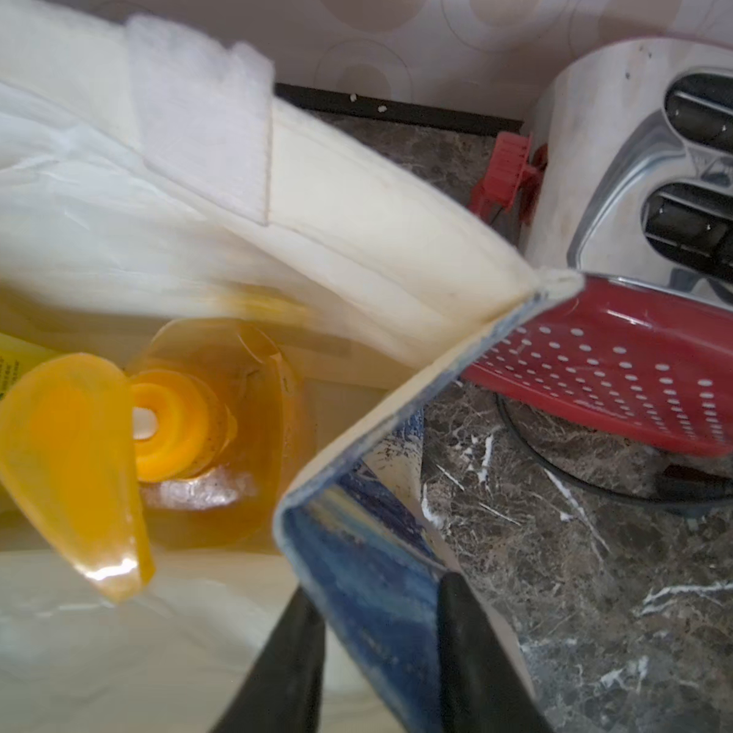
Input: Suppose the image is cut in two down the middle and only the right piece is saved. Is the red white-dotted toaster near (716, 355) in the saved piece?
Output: yes
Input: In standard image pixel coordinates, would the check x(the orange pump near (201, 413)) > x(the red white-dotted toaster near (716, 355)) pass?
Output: no
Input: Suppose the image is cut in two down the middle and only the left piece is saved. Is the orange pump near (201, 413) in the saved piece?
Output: yes
